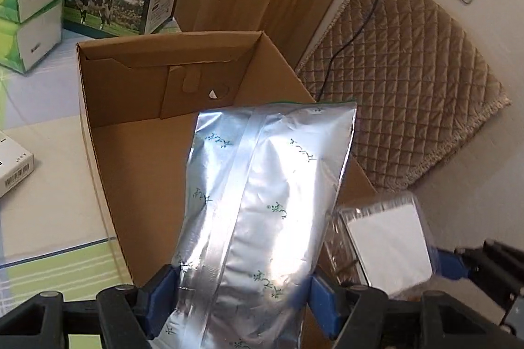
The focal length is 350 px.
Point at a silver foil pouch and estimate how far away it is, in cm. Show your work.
Pixel: (263, 172)
Edge pixels: (183, 222), (320, 248)
Size in the image = √((320 - 183)² + (248 - 222)²) = 139 px
Actual size ≈ 5.8 cm
Depth = focal length · actual size / size in the image = 350 · 5.8 / 139 = 14.6 cm
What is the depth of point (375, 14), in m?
0.64
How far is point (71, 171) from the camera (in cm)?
35.0
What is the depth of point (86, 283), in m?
0.30
